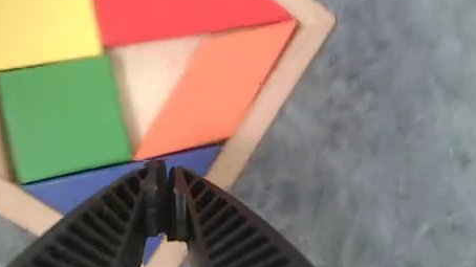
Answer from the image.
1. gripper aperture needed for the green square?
About 37 mm.
